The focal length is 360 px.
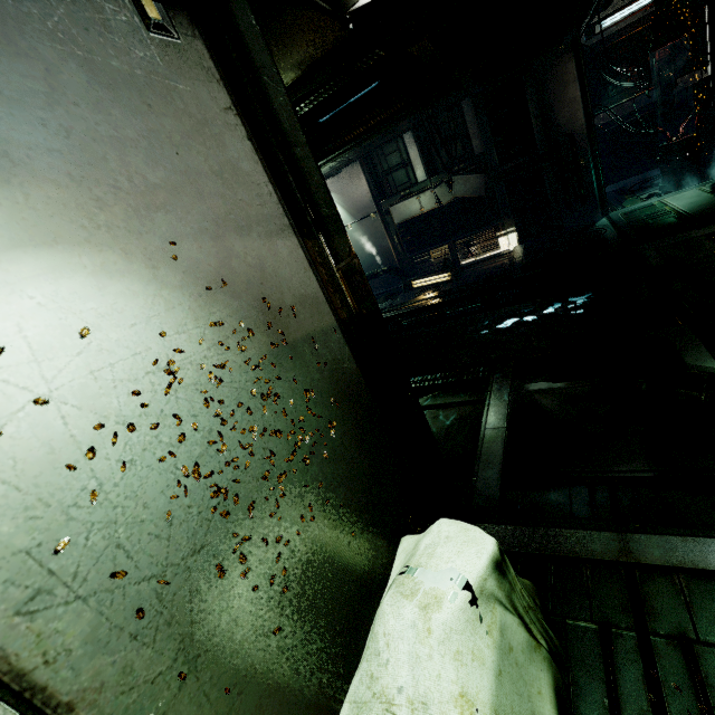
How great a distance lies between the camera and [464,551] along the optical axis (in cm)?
124

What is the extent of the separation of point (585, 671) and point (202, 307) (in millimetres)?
2248

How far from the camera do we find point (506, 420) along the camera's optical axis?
14.0 feet

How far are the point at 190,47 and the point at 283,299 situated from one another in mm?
1026

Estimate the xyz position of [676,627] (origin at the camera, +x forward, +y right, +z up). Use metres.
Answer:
(1.61, 1.43, -1.21)

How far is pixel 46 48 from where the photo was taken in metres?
0.97

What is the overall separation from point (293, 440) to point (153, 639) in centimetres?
72

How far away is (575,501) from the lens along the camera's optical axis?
3.02 metres

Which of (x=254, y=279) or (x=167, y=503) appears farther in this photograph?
(x=254, y=279)

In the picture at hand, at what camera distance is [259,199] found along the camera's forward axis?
1569mm

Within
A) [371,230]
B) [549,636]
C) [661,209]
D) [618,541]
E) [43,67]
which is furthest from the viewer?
[371,230]

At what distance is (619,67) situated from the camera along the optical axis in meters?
11.0

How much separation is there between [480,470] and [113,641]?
348cm

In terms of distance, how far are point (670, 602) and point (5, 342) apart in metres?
2.71

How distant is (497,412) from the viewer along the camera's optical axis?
445 centimetres

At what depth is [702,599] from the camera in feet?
5.42

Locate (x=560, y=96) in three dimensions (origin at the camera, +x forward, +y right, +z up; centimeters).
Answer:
(912, 518, 666)

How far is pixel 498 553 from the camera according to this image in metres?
1.24

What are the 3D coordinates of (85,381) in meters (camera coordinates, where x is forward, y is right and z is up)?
(0.90, -0.69, -0.06)

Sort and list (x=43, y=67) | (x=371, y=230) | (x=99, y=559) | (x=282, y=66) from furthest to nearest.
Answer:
(x=371, y=230) → (x=282, y=66) → (x=43, y=67) → (x=99, y=559)

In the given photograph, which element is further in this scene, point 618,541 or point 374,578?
point 618,541

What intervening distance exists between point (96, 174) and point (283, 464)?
1.11 metres

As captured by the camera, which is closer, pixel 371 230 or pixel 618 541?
pixel 618 541
